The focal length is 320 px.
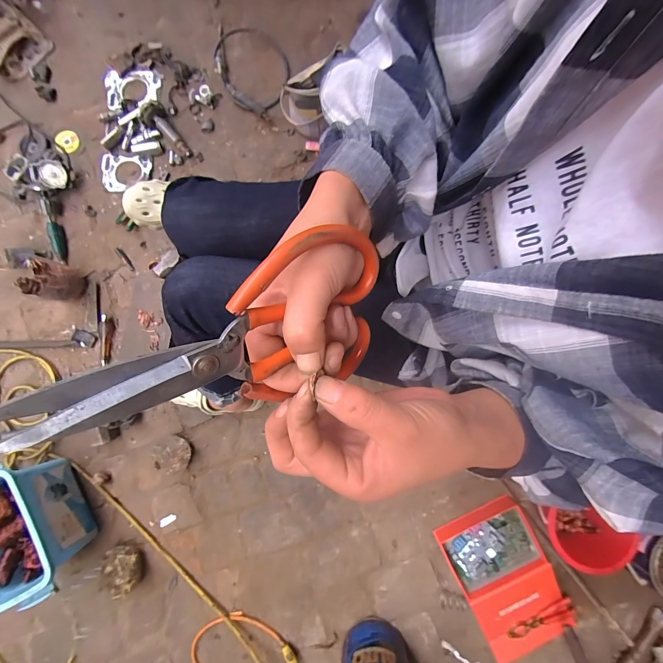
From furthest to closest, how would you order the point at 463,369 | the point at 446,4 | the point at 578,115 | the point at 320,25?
the point at 320,25
the point at 463,369
the point at 446,4
the point at 578,115

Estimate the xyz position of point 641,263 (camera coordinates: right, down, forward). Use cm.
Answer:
(15.2, -3.3, 15.6)

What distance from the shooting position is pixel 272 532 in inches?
30.61

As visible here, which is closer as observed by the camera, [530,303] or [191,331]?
[530,303]

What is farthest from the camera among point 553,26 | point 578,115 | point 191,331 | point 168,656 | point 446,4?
point 168,656

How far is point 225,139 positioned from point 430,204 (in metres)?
0.754

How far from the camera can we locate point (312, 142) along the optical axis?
0.805 meters

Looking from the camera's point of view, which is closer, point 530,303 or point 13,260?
point 530,303

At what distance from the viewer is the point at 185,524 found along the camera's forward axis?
0.773 m

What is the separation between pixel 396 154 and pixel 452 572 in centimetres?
93.8

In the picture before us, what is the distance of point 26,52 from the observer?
75.0cm

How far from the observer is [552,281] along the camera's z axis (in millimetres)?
195

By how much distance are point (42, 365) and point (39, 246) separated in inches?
11.61

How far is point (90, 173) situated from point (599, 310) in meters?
1.046

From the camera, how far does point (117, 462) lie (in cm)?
78.3

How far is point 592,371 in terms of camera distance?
19.1 centimetres

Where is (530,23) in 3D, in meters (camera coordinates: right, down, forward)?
(0.120, -0.185, 0.190)

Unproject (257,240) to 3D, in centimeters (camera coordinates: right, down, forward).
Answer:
(-9.5, -11.6, 40.7)

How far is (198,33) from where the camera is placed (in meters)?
0.793

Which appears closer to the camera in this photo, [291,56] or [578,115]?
[578,115]

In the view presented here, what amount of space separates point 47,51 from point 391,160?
3.456 ft

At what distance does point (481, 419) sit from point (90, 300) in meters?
0.915

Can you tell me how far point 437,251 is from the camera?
1.250 ft
